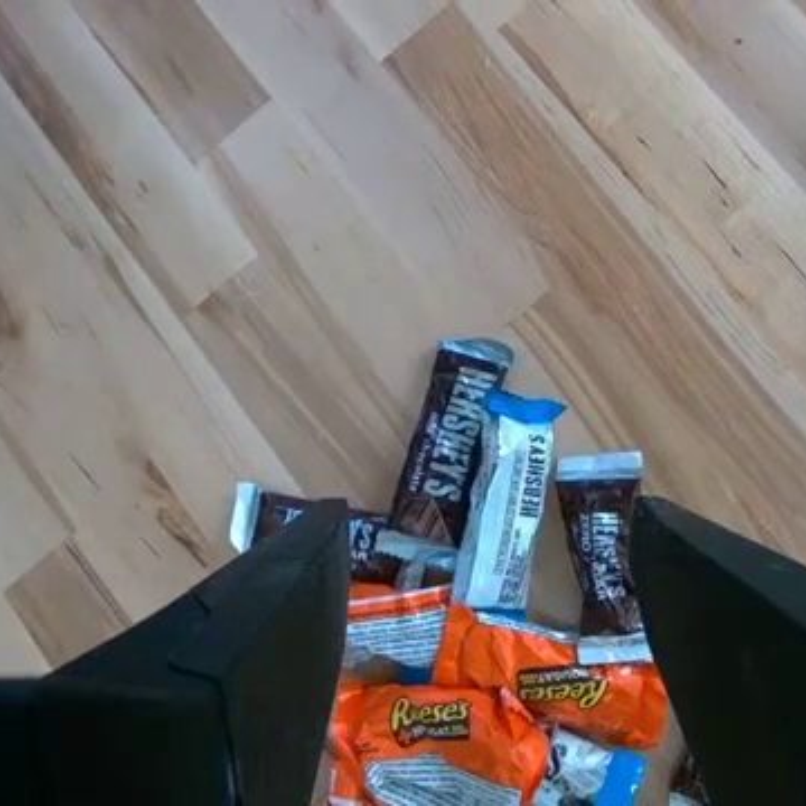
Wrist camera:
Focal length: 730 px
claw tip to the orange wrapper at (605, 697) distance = 0.179 m
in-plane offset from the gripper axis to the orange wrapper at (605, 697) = right by 0.051 m, then down by 0.132 m
